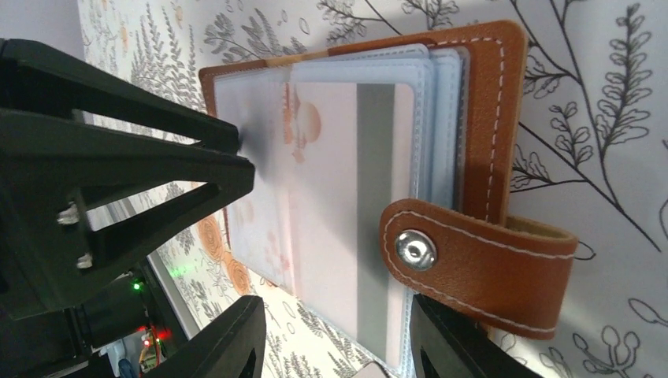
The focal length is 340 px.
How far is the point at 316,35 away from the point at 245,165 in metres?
0.06

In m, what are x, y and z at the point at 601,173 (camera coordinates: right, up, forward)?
(0.055, 0.004, 0.070)

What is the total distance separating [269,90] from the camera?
0.13 meters

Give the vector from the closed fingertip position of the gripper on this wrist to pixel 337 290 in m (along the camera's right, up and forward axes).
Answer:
(-0.001, -0.001, 0.025)

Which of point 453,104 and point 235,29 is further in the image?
point 235,29

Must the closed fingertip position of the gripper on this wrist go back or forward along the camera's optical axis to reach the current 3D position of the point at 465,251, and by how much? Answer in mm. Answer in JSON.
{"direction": "back", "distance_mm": 25}

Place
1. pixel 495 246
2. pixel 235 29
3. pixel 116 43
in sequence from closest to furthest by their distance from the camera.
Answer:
pixel 495 246
pixel 235 29
pixel 116 43

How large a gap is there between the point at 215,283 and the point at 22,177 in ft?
0.59

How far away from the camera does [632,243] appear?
0.07 m

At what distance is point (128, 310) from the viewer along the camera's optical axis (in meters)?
0.35

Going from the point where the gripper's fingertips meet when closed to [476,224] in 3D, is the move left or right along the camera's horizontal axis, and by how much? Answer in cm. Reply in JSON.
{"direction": "right", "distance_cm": 2.6}

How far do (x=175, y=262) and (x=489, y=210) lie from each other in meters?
0.31

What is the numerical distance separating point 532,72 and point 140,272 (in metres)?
0.42

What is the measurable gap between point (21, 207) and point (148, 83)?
0.695ft

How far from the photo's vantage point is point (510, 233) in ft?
0.21

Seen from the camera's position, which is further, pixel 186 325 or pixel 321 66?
pixel 186 325

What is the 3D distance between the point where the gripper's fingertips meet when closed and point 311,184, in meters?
0.04

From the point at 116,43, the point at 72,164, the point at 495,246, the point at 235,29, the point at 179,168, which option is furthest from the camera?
the point at 116,43

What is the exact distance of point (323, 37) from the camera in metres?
0.12

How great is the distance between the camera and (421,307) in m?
0.09

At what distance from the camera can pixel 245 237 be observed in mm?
171

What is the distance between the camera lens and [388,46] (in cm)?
8.8

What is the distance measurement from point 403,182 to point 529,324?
1.62 inches

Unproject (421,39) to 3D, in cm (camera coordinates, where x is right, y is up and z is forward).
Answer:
(2.1, 3.6, 8.0)

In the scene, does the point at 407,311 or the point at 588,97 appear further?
the point at 407,311

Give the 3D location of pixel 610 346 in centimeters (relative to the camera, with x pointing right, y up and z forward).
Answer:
(6.1, -3.5, 7.5)

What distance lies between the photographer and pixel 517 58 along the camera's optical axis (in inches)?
2.62
